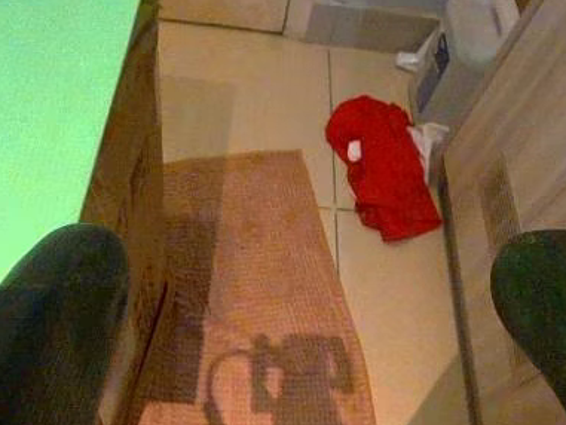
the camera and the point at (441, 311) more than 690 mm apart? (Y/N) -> Y
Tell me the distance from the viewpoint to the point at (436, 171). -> I'd estimate 946 mm.
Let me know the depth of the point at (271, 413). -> I'd estimate 797 mm.
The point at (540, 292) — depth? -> I'd estimate 90 mm.
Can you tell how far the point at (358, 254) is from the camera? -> Somewhere near 918 mm.
